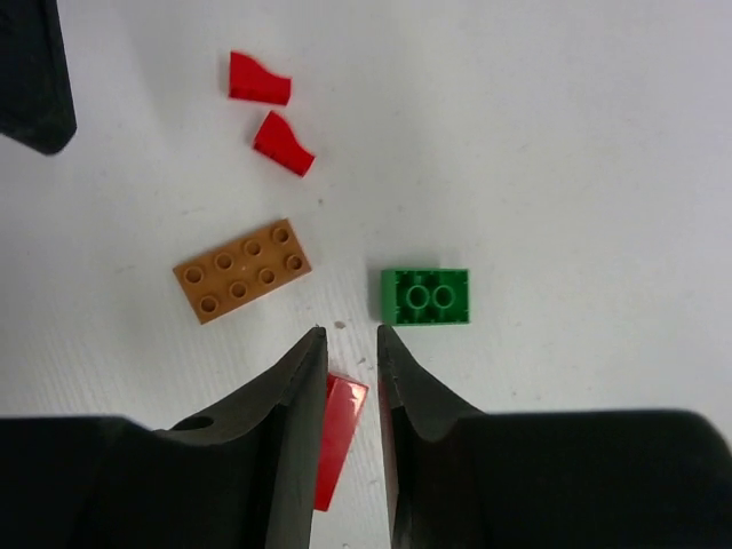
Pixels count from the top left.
**To push the brown plate near (243,271) off the farther of the photo's left and right edges, which side of it do I poke, right or left?**
left

**Is the brown plate near (243,271) farther from the right or left edge of the photo?**
right

**If you scatter-plot the objects' pixel coordinates on matplotlib's default y-up axes without inverting them, which of the green brick near (426,295) or the red lego near (344,439) is plotted higher?**
the red lego

